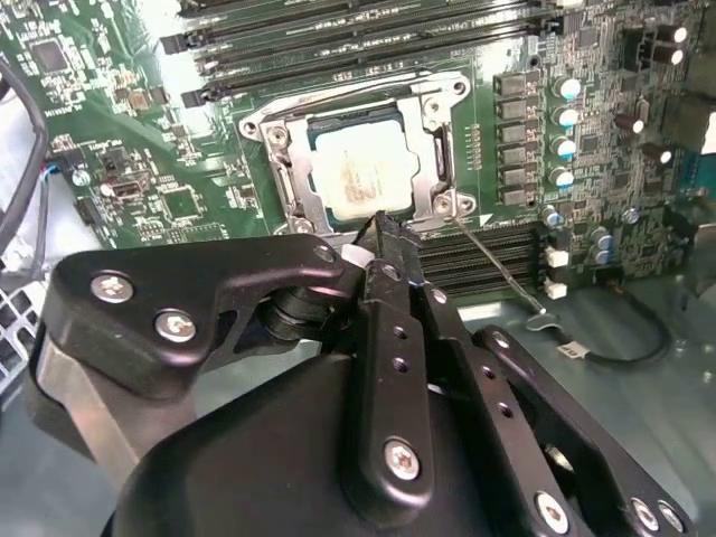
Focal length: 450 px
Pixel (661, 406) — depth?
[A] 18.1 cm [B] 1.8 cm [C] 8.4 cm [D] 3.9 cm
[A] 18.1 cm
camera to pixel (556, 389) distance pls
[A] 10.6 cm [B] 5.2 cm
[A] 10.6 cm
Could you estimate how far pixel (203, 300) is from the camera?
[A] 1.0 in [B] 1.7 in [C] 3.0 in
[C] 3.0 in
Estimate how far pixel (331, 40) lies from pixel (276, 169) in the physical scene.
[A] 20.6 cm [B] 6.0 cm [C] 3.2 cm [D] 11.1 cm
[B] 6.0 cm
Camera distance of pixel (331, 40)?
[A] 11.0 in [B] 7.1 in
[B] 7.1 in
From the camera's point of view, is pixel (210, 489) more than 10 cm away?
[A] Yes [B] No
[B] No
